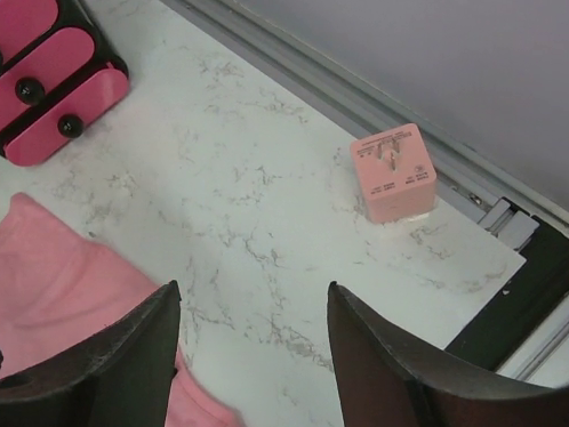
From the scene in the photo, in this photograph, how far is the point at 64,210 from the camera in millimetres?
537

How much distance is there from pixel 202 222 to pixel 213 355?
0.465 ft

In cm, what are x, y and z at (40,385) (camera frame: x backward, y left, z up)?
(-6.8, 3.9, -2.8)

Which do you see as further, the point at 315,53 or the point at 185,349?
the point at 315,53

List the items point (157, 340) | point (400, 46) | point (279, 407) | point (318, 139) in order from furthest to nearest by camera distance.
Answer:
point (318, 139) > point (400, 46) > point (279, 407) > point (157, 340)

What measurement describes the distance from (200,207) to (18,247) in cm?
24.8

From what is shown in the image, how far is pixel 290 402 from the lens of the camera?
0.396 meters

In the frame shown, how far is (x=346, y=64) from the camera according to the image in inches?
21.12

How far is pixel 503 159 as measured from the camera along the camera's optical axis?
1.489 feet

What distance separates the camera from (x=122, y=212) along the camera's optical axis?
51.3 cm

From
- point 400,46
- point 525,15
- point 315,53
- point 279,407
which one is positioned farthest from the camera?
point 315,53

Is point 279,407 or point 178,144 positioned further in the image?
point 178,144

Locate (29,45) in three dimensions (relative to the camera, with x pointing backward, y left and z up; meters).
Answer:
(-0.463, 0.271, 0.179)

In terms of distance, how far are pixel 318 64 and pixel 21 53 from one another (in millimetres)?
332

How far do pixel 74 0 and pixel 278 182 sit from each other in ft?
1.000

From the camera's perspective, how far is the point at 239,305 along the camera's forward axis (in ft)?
1.442

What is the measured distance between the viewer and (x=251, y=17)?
591 mm

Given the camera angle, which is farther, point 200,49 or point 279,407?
point 200,49

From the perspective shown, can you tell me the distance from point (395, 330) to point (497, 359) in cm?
32.9

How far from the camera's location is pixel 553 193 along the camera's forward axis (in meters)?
0.438

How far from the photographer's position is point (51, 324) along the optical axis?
48.2 centimetres

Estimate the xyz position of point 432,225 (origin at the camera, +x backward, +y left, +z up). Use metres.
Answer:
(-0.419, -0.136, -0.011)

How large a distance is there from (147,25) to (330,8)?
276 mm
